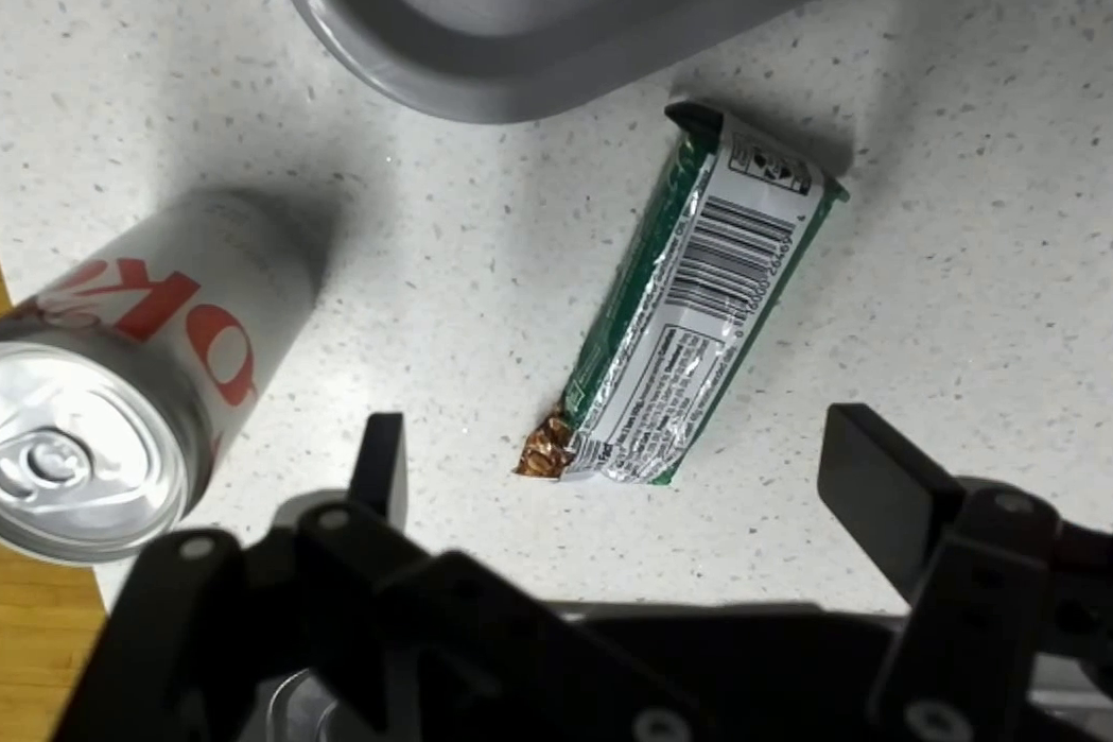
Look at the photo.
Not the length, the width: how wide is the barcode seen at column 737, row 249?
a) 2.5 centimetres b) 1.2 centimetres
a
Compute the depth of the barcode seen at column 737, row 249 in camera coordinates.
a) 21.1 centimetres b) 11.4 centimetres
a
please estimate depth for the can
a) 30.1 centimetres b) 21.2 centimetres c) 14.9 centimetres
c
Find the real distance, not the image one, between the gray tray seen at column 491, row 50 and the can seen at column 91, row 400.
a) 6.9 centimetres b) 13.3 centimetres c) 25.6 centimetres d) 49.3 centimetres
b
